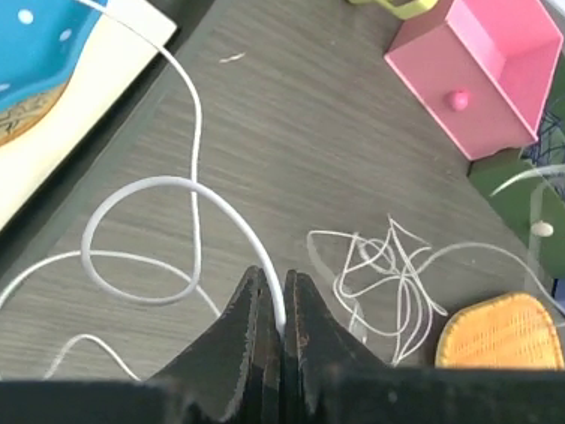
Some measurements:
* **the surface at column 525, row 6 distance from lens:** 618 mm
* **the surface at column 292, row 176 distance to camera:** 451 mm
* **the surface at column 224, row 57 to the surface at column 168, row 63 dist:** 110 mm
